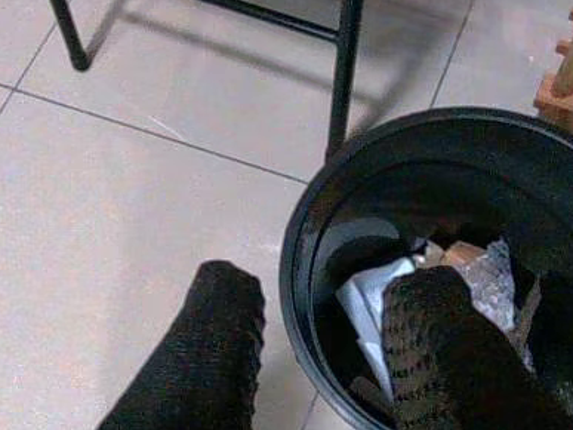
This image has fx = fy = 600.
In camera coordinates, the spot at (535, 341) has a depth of 0.555 m.
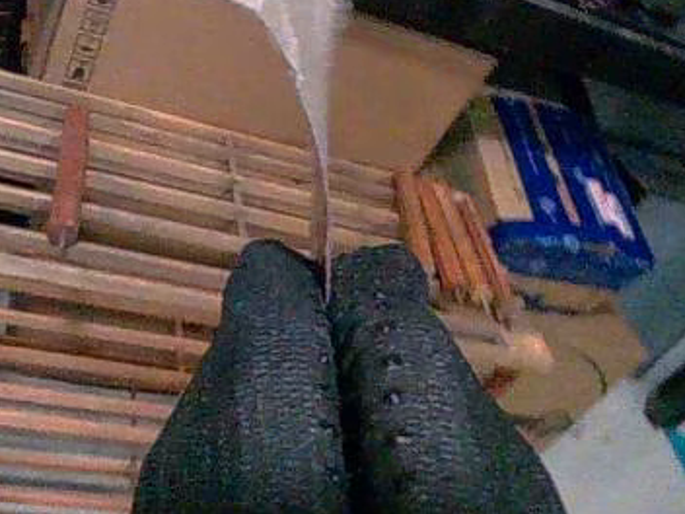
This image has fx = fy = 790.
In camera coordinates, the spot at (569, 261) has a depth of 0.994 m.
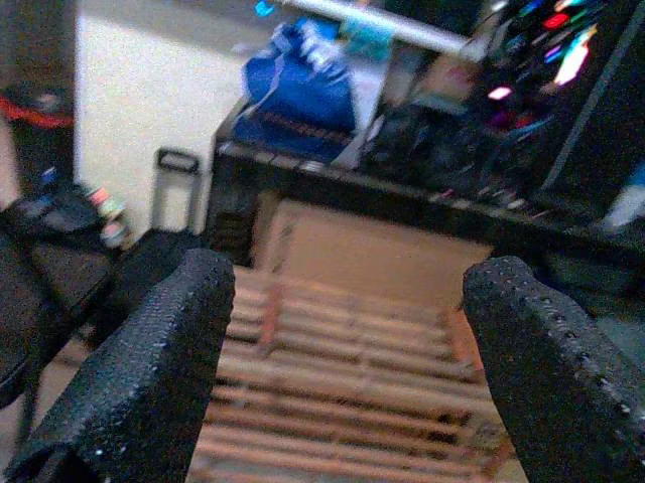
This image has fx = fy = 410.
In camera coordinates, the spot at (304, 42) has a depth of 0.977 m.
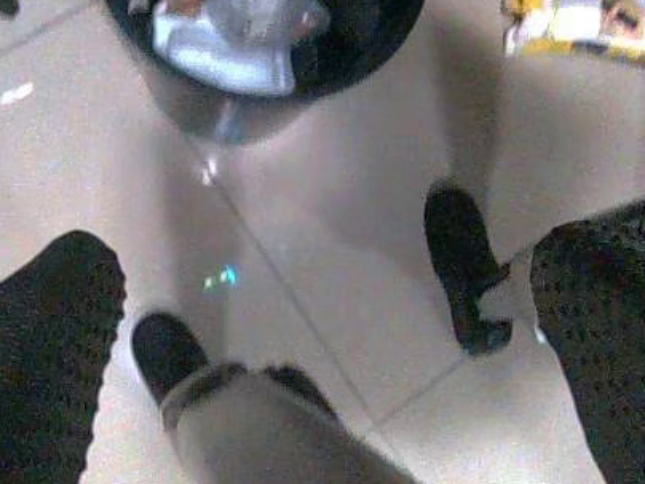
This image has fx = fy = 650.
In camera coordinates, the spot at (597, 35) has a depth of 0.719 m.
